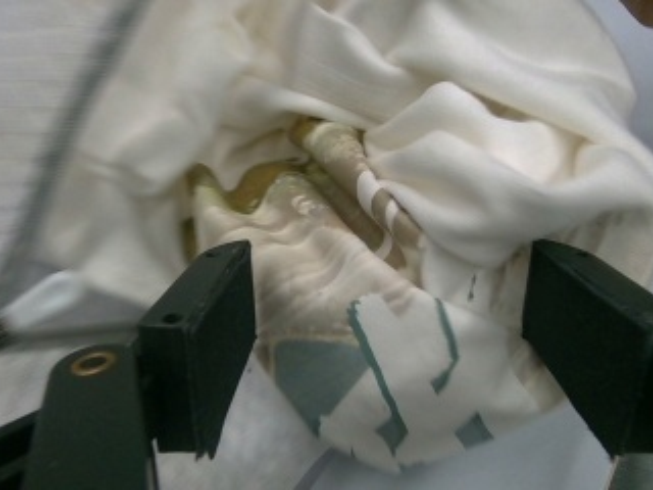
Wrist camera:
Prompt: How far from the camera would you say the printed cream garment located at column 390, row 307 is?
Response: ~8.9 cm

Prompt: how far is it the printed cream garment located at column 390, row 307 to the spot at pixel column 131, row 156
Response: ~8.7 cm

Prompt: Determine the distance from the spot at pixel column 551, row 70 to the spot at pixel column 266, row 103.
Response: ~6.8 cm

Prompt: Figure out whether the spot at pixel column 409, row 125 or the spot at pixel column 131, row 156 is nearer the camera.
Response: the spot at pixel column 409, row 125

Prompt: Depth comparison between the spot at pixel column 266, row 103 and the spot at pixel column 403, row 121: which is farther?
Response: the spot at pixel column 266, row 103

